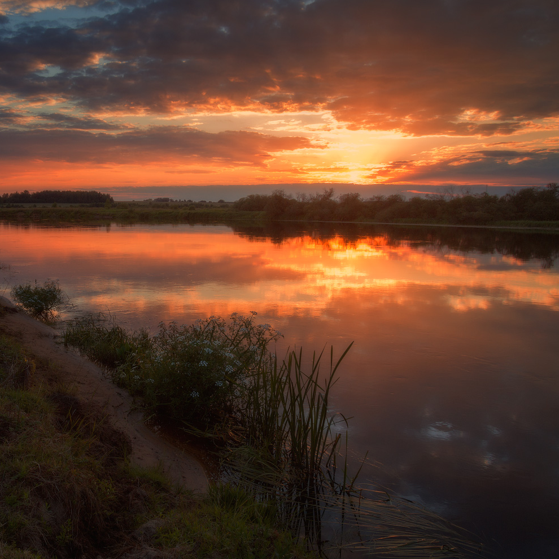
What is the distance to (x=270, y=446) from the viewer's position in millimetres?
4500

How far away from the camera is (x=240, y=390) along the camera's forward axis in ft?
16.4

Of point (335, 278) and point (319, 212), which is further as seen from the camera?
point (319, 212)

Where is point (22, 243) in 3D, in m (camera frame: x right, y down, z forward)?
(-16.68, -2.37, 26.29)

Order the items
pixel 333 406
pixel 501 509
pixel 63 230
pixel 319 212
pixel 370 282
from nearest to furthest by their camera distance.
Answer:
pixel 501 509 < pixel 333 406 < pixel 370 282 < pixel 63 230 < pixel 319 212

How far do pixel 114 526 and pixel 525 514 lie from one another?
11.8 ft

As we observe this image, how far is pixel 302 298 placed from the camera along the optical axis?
11.6 m

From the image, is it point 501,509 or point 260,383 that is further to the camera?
point 260,383

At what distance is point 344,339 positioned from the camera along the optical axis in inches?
320

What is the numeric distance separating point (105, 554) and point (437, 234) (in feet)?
136

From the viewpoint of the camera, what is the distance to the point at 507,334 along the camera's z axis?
8.79m

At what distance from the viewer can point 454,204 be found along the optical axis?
63319 millimetres

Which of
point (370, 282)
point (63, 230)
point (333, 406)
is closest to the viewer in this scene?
point (333, 406)

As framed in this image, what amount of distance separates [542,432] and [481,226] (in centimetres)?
5611

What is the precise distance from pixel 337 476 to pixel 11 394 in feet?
10.9

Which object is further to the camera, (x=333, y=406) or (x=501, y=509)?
(x=333, y=406)

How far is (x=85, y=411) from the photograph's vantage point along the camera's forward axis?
434cm

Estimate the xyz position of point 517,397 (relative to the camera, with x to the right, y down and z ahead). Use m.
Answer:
(3.49, 1.73, 5.93)

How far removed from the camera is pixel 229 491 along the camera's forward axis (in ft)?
11.8

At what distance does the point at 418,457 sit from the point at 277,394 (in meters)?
1.77

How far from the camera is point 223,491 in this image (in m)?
3.61

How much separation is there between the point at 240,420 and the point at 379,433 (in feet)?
5.66

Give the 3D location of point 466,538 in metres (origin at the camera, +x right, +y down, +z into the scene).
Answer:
(1.58, 2.19, 3.42)
